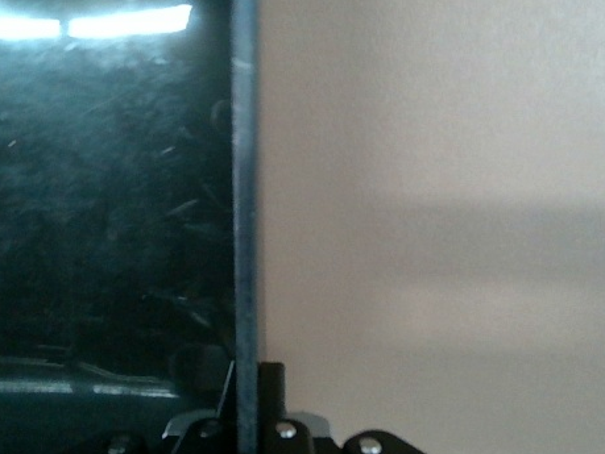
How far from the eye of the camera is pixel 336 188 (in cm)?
19.7

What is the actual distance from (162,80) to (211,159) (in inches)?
1.36

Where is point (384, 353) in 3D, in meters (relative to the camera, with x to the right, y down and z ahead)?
(0.033, 0.052, 0.211)

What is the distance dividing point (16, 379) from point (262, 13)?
0.594 feet

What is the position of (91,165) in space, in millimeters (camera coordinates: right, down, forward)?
(-82, -24, 197)

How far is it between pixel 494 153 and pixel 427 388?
10.0cm

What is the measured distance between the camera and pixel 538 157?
0.19 m

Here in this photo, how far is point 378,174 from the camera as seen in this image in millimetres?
196

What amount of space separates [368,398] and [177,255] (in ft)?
0.32

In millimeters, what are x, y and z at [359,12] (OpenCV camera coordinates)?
(21, -79, 184)

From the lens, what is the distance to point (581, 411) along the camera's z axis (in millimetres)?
215

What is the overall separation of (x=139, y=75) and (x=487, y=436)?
8.01 inches

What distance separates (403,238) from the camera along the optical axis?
0.20m

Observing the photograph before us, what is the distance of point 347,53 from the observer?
0.614ft

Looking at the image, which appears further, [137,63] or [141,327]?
[141,327]

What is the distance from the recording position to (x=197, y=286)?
0.20m

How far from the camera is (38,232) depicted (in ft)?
0.67

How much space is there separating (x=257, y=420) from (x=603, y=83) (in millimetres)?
172

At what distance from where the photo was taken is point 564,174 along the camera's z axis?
0.20 metres

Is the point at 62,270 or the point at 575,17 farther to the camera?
the point at 62,270
